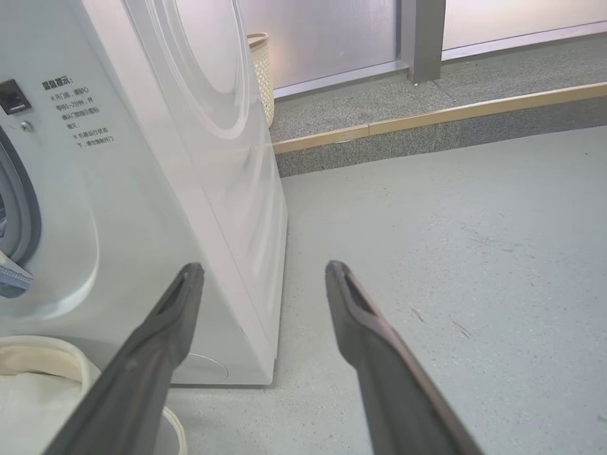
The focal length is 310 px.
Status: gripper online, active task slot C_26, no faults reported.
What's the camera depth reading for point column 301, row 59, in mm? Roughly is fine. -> 986
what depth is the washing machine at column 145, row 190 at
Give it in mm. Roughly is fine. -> 224
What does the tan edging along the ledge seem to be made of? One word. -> Wood
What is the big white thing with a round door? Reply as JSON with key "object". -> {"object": "washing machine"}
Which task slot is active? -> The active task slot is C_26.
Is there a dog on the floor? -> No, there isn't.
